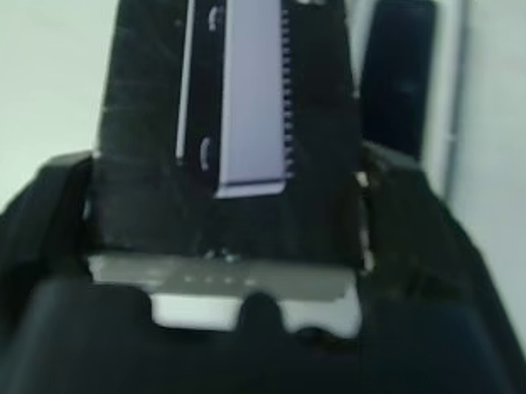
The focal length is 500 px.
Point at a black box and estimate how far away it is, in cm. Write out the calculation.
Location: (233, 135)
Opposite edges: (112, 57), (349, 72)
Apparent size = √((349 - 112)² + (72 - 57)²) = 237 px
True size ≈ 5.3 cm
Depth = focal length × true size / apparent size = 500 × 5.3 / 237 = 11.2 cm
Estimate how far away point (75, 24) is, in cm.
27.4
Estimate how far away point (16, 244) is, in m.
0.078
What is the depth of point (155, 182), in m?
0.099
